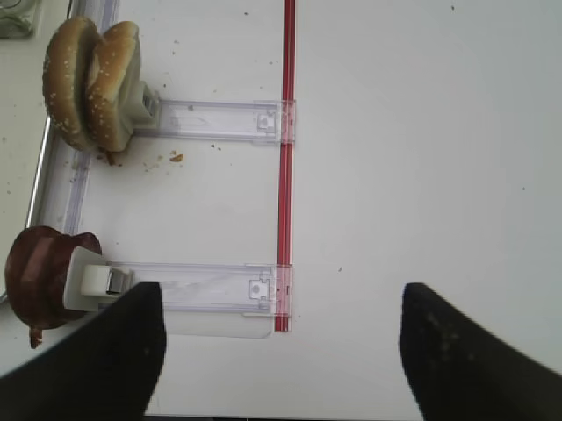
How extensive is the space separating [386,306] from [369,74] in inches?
7.91

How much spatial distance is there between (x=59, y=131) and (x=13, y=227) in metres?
0.098

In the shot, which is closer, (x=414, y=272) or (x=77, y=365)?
(x=77, y=365)

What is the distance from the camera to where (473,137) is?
0.369 metres

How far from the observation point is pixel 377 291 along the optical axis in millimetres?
327

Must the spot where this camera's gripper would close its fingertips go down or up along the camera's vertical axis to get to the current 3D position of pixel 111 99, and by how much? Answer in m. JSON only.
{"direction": "up", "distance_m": 0.096}

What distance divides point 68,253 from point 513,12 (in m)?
0.433

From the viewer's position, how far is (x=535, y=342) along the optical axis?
1.054 feet

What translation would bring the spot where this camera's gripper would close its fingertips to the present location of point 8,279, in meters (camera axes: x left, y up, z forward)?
(0.161, -0.015, 0.134)

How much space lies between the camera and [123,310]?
0.099 metres

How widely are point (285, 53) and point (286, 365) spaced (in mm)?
263

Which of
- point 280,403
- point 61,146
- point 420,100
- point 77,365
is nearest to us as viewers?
point 77,365

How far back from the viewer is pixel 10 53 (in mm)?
375

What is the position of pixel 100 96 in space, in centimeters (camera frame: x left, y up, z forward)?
(11.7, 6.4, 27.7)

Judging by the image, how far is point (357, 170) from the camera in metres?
0.356

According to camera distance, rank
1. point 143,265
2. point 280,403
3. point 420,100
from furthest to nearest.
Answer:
point 420,100, point 143,265, point 280,403

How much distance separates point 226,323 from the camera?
31.6 cm

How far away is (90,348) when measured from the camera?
0.275 feet

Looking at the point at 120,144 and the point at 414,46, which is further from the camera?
the point at 414,46

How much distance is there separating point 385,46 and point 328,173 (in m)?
0.136

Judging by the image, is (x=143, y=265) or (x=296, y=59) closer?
(x=143, y=265)

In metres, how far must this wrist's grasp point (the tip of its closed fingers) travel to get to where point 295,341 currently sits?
0.209

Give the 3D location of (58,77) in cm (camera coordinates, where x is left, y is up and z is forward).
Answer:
(13.9, 7.4, 26.7)

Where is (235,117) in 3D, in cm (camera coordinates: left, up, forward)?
(4.1, 6.8, 36.6)

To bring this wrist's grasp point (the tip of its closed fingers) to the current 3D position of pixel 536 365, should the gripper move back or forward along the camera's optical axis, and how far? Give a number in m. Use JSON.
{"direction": "back", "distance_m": 0.040}

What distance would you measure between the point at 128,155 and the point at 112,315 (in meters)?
0.277

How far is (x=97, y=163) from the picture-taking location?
0.349 m
